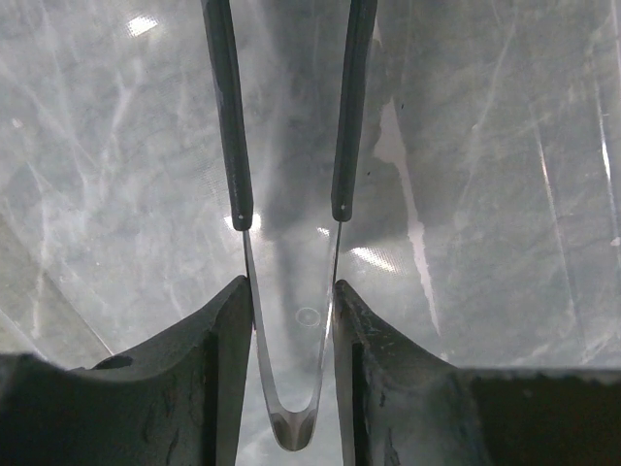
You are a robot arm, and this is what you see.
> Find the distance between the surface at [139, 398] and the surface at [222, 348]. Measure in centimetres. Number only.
4.4
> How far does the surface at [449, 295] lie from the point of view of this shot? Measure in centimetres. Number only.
17.1
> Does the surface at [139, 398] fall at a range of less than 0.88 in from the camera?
no
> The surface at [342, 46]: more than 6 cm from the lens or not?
yes
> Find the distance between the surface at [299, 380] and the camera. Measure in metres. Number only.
0.204
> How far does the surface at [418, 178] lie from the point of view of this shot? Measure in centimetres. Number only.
14.9
